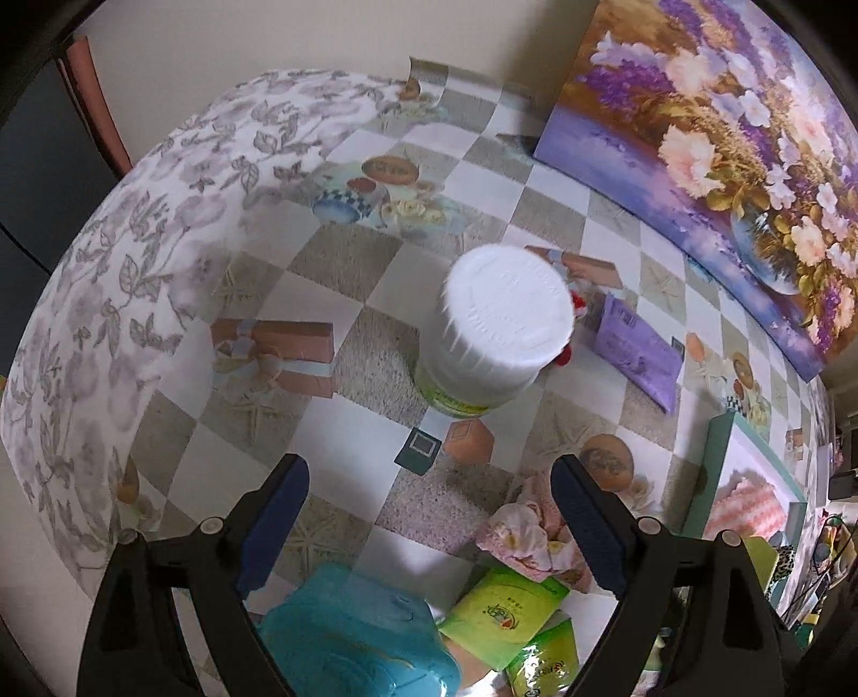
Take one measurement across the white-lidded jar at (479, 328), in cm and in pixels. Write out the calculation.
True size ≈ 4.4 cm
Edges: (436, 306), (549, 363)
Size in the image = √((549 - 436)² + (363 - 306)²) = 127 px
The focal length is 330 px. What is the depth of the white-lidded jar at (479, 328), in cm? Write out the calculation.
Distance = focal length · true size / size in the image = 330 · 4.4 / 127 = 11.4 cm
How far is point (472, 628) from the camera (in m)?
0.13
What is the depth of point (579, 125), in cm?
23.7
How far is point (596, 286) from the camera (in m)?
0.24
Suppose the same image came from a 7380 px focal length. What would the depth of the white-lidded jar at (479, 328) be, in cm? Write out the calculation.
Distance = focal length · true size / size in the image = 7380 · 4.4 / 127 = 255.7 cm
